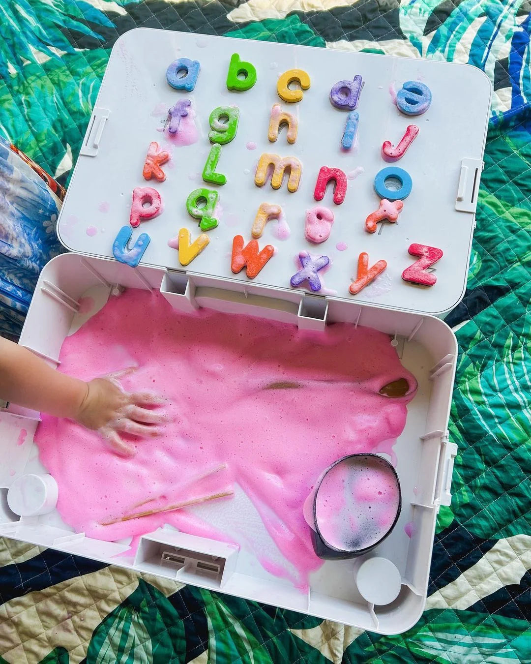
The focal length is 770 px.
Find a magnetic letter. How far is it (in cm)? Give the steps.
Location: (279, 171)
Edges: (256, 168), (301, 174)
Size in the image = √((301 - 256)² + (174 - 168)²) = 45 px
True size ≈ 5.1 cm
Depth = focal length · true size / size in the image = 770 · 5.1 / 45 = 87.3 cm
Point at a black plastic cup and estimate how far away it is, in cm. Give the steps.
Location: (316, 531)
Edges: (324, 559), (378, 454)
Size in the image = √((378 - 324)² + (559 - 454)²) = 118 px
True size ≈ 12.3 cm
Depth = focal length · true size / size in the image = 770 · 12.3 / 118 = 80.3 cm
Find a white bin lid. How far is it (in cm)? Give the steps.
Location: (313, 148)
Edges: (84, 141), (476, 184)
Size in the image = √((476 - 84)² + (184 - 141)²) = 394 px
True size ≈ 44.4 cm
Depth = focal length · true size / size in the image = 770 · 44.4 / 394 = 86.8 cm
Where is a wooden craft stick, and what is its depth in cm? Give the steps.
Location: (169, 508)
Edges: (102, 524), (233, 492)
Size in the image = √((233 - 102)² + (524 - 492)²) = 135 px
True size ≈ 15.1 cm
Depth = focal length · true size / size in the image = 770 · 15.1 / 135 = 86.1 cm
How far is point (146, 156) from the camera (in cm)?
87.8
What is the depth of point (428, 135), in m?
0.862
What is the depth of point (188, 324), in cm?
91.8
